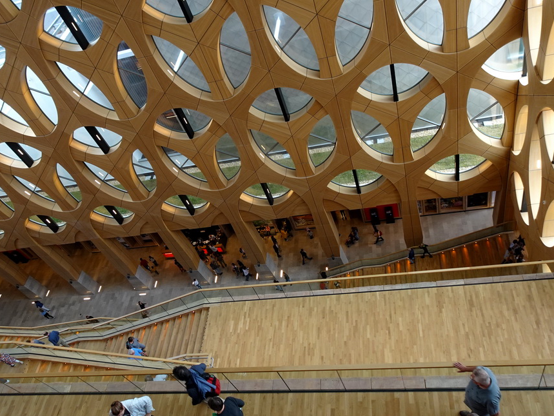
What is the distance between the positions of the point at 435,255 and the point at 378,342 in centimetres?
976

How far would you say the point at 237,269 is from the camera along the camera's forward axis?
25.0 metres

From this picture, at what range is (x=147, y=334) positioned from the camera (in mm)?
17291

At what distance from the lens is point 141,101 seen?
17940 mm

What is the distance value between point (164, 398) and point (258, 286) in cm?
599

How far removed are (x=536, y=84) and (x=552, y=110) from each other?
1.14 m

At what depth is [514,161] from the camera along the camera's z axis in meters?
17.6

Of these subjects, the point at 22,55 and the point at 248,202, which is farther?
the point at 248,202

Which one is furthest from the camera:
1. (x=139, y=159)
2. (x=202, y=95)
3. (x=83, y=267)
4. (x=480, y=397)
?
(x=83, y=267)

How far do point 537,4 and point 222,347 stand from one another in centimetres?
1411

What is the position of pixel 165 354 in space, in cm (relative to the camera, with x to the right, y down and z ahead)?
(-422, 554, 1603)

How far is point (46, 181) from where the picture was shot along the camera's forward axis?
22.0 m

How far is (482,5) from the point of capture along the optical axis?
13846 millimetres

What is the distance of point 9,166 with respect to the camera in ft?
71.2

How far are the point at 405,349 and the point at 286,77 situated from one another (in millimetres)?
10132

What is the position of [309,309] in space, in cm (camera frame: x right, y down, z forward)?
(103, 325, 1371)

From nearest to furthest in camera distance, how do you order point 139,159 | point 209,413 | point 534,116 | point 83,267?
1. point 209,413
2. point 534,116
3. point 139,159
4. point 83,267

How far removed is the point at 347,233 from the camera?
84.2ft

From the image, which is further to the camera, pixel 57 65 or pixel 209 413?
pixel 57 65

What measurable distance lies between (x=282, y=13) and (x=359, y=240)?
46.3ft

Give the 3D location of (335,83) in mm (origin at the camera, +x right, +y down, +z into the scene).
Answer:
(2128, -4568, 16037)

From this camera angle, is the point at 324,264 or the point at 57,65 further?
the point at 324,264

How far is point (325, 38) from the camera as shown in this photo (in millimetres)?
14687
